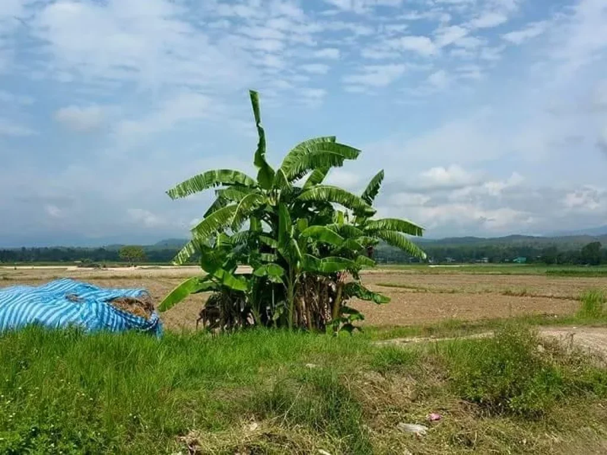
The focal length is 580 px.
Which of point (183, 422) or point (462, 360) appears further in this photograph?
point (462, 360)

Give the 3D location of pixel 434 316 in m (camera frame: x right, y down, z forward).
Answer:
(4.86, 3.29, 21.53)

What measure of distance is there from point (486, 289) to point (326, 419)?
33.8m

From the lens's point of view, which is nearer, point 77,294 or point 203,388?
point 203,388

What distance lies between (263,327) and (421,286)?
32729mm

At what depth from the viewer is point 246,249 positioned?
8922 millimetres

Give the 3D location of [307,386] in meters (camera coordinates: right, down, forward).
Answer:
(0.03, 1.41, 5.13)

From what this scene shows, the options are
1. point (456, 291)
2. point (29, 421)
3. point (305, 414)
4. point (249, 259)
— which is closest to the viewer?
point (29, 421)

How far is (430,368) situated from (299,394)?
1.85 metres

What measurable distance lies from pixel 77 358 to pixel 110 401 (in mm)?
899

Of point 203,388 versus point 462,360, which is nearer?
point 203,388

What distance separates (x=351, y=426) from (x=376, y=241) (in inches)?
183

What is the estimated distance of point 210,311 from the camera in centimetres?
925

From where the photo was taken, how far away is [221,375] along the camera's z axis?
17.7 ft

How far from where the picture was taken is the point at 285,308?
8.88 meters

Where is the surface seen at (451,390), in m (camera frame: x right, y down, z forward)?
(1.50, 1.64, 5.85)

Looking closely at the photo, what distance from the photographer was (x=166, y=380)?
192 inches

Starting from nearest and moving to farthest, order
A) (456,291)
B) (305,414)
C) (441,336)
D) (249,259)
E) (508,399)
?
(305,414)
(508,399)
(249,259)
(441,336)
(456,291)

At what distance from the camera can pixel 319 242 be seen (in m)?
8.78

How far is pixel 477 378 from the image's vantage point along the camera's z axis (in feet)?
19.2

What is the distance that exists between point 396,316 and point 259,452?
1737cm

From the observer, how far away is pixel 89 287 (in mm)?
10219

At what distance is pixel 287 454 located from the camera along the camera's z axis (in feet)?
14.4
